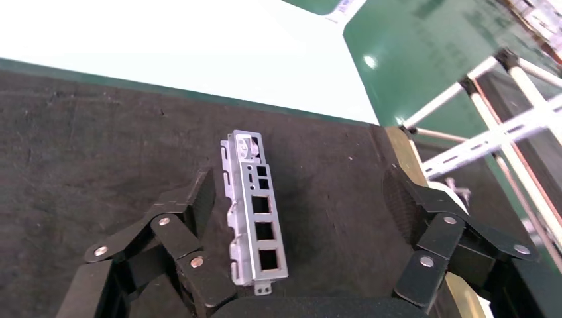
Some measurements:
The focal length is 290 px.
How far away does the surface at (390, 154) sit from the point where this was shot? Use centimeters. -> The surface at (390, 154) sits about 35.0 centimeters away.
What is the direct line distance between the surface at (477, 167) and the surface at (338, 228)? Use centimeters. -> They're about 125.9 centimeters apart.
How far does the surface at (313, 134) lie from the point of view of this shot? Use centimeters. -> Maybe 31.6 centimeters.
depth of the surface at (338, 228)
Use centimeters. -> It's roughly 27.5 centimeters from the lens.
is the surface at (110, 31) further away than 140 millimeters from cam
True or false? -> true
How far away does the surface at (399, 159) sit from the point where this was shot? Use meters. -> Around 0.352 meters.
